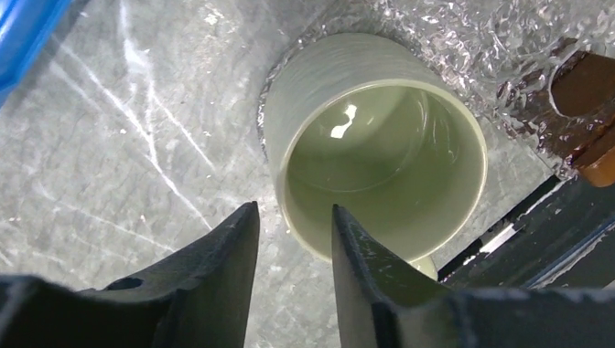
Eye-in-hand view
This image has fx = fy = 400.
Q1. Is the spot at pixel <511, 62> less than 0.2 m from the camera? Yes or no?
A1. Yes

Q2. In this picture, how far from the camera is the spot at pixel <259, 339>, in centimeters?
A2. ~32.8 cm

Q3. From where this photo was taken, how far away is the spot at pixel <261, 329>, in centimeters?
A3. ~32.4 cm

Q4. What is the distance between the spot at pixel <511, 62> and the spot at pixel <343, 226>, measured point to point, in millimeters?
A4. ~116 mm

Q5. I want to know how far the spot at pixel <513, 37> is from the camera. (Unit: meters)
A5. ~0.167 m

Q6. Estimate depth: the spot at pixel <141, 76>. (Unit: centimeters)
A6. ~22.6 cm

